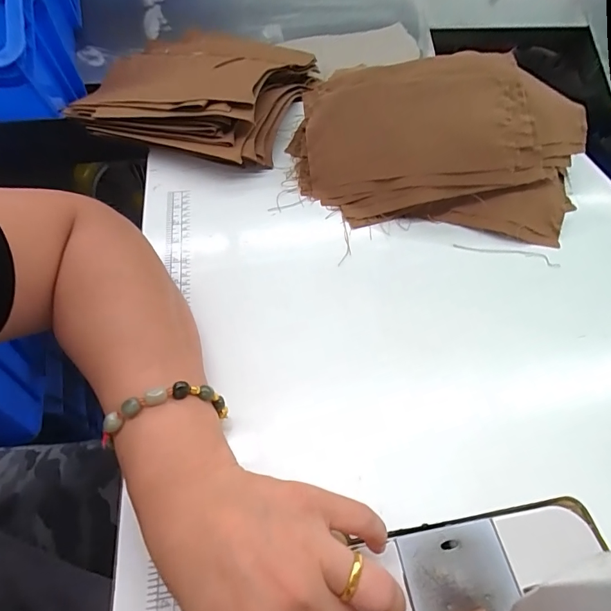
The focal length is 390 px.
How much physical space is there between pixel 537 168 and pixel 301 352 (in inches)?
12.66

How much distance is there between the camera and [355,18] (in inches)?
29.38

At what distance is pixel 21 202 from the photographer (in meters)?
0.26

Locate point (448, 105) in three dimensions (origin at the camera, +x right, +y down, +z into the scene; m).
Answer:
(0.145, -0.202, 0.398)

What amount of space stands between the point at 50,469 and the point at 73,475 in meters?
0.03

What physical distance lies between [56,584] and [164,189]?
1.190 feet

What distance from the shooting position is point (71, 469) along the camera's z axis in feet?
1.15

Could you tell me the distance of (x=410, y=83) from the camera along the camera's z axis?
1.322 ft

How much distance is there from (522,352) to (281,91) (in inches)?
17.04

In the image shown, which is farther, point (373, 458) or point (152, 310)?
point (373, 458)

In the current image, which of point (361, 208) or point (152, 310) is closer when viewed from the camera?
point (152, 310)

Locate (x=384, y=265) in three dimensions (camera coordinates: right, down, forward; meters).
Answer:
(0.084, -0.042, 0.417)

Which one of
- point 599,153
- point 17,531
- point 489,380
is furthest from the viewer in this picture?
point 599,153

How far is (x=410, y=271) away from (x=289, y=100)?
0.917 ft

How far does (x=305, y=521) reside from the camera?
197 millimetres

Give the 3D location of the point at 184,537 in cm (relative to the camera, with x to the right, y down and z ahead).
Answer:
(-6.1, 11.6, 19.7)

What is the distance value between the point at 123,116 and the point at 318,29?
1.564 ft

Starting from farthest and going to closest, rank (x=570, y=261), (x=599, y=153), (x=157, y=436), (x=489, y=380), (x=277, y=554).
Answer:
(x=599, y=153)
(x=489, y=380)
(x=570, y=261)
(x=157, y=436)
(x=277, y=554)

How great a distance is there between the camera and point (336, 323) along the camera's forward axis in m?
0.47

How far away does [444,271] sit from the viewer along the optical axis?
41.1 centimetres

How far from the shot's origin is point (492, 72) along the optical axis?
39.7cm

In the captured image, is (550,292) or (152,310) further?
(550,292)

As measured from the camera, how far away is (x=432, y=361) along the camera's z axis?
469 mm
